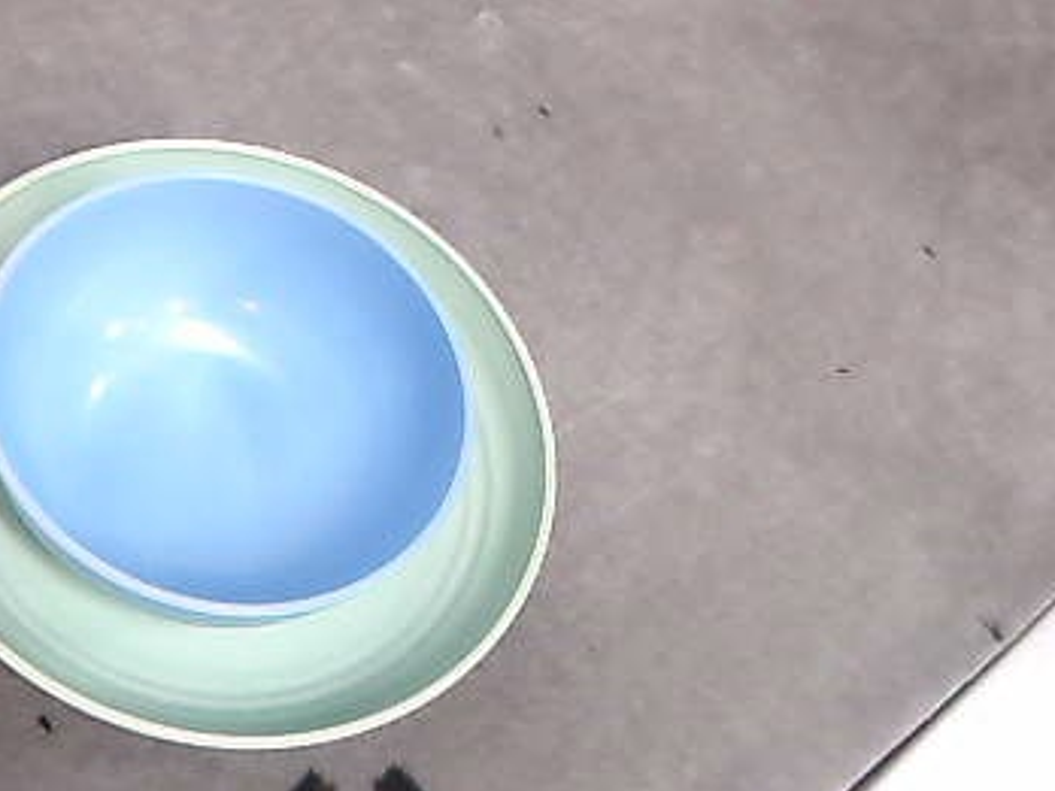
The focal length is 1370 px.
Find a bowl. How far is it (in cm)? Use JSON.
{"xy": [222, 398], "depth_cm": 43.1}
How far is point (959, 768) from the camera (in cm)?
45.1
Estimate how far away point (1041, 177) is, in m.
0.59
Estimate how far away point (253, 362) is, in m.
0.44
